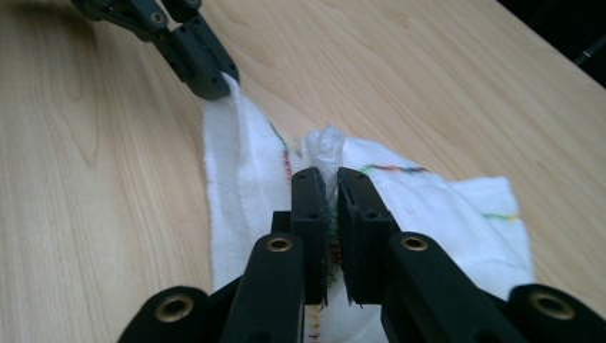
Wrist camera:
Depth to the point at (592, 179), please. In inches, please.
9.9 inches
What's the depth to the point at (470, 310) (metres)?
0.050 metres
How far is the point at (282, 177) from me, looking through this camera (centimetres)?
16.4 centimetres
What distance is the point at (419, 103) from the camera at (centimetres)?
25.3 centimetres
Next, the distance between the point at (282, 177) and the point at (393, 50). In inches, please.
7.6 inches
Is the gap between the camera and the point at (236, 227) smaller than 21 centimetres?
yep
